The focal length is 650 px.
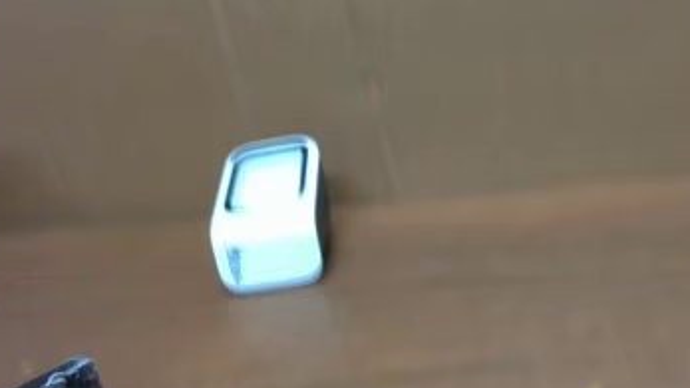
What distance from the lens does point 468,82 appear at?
0.594 metres

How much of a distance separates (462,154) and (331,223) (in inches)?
5.79

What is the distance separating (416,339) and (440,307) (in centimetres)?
3.9

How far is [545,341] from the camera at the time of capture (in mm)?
411

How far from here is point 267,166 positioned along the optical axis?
58.8 cm

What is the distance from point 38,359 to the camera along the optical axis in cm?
54.0

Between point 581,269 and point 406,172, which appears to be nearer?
point 581,269

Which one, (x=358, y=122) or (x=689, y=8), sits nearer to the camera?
(x=689, y=8)

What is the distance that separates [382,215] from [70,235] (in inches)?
14.96

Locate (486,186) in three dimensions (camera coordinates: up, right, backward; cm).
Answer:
(0.8, 14.2, -63.3)

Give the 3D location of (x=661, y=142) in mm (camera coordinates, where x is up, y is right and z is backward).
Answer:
(48, 294, -569)

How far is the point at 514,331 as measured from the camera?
1.402 feet

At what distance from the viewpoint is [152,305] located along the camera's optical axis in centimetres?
57.7

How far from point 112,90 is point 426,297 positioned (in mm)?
418

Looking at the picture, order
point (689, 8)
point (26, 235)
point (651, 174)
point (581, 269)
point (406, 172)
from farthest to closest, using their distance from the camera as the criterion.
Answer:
point (26, 235)
point (406, 172)
point (651, 174)
point (689, 8)
point (581, 269)

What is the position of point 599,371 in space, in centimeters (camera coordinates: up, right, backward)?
(-10.5, 15.2, -37.5)

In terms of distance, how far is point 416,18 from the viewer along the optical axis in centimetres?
58.1

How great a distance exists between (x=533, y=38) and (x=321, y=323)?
0.308m

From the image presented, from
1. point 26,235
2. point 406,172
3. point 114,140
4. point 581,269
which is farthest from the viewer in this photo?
point 26,235

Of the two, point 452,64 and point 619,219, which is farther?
point 452,64

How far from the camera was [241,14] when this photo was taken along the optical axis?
62.7 cm

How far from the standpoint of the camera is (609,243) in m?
0.496

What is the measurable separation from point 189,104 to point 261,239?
22.0 centimetres
